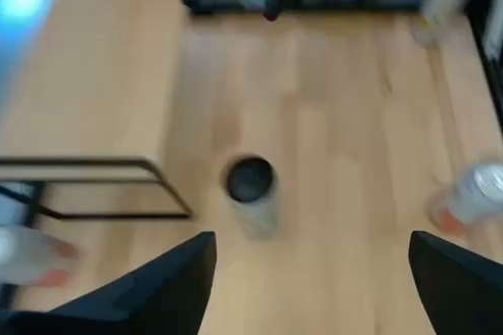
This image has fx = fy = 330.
> The can at pixel [488, 190]: how far in front of the fingers, along the direction the hand points? Use cm. Return JSON.
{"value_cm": 24.3}
> How far left or right of the fingertips is the can at pixel [488, 190]? Use cm. Return JSON. Count right as positive.
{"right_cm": 21.9}
